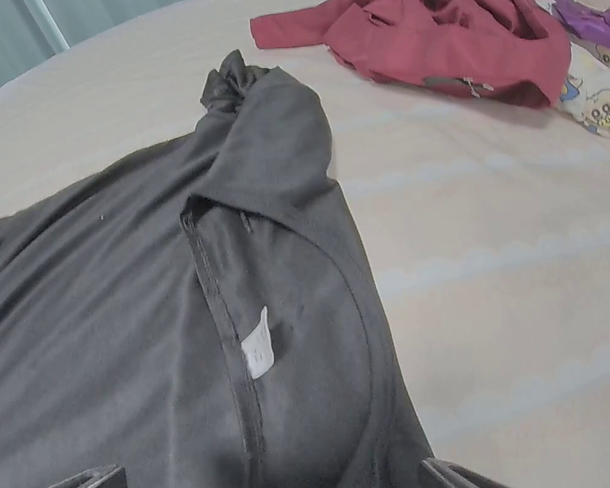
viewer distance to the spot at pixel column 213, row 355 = 151 mm
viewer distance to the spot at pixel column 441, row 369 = 141 mm
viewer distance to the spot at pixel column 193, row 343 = 155 mm
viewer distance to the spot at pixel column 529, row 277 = 168 mm
